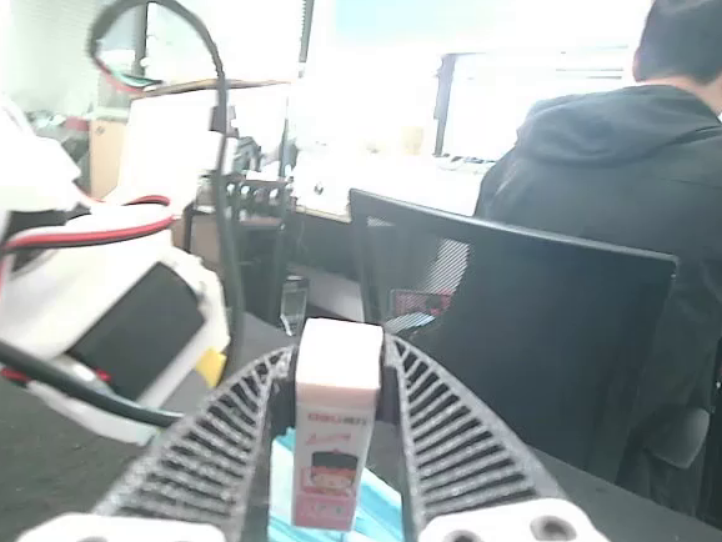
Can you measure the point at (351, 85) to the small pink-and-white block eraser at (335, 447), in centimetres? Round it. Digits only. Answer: 282
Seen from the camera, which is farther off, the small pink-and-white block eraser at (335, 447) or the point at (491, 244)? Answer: point at (491, 244)
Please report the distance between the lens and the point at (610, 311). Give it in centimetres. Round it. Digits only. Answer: 66
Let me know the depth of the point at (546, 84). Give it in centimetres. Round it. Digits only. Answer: 218
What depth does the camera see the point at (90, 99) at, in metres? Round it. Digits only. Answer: 2.67
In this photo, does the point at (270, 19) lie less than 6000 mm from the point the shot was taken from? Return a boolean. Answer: True
